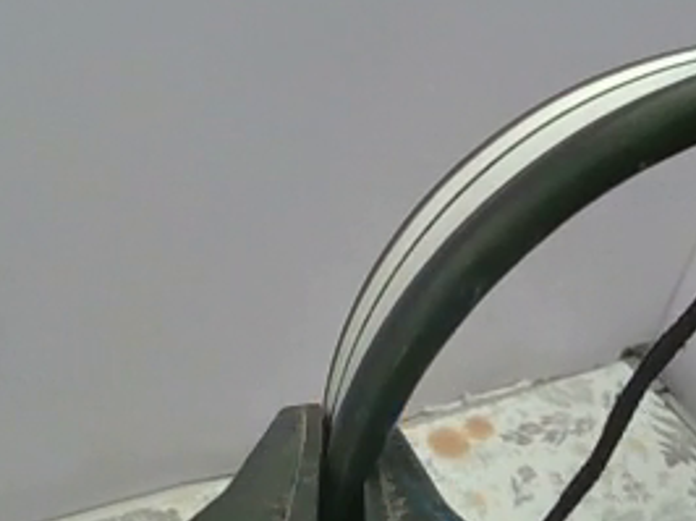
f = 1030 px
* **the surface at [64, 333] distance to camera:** 28.8 in
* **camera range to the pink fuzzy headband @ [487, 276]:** Pink fuzzy headband not found
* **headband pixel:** [584, 145]
